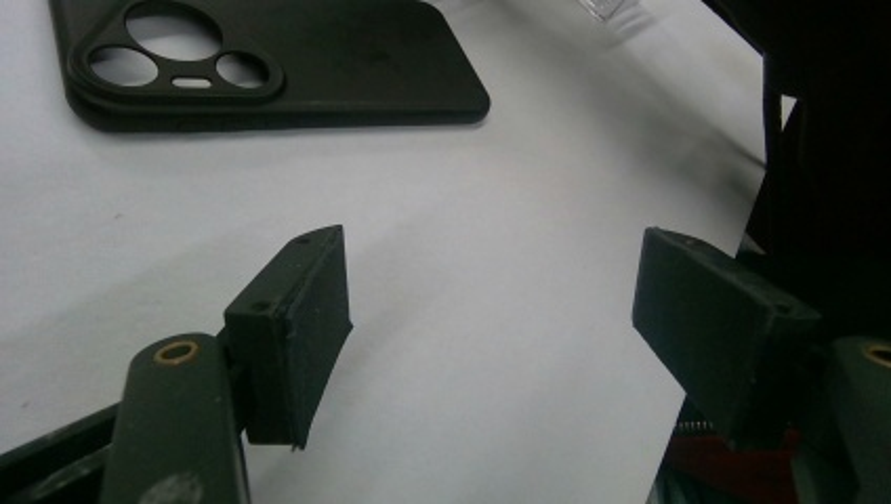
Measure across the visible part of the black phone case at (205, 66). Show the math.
True size ≈ 16.2 cm
Edge pixels: (61, 66), (471, 66)
Size in pixels = 471 - 61 = 410 px
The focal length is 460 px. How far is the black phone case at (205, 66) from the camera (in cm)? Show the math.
Depth = focal length · true size / size in pixels = 460 · 16.2 / 410 = 18.2 cm
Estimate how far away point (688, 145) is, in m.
0.317
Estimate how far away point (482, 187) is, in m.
0.205
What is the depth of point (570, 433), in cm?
16.5
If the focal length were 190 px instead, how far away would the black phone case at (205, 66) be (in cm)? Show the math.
Depth = focal length · true size / size in pixels = 190 · 16.2 / 410 = 7.5 cm
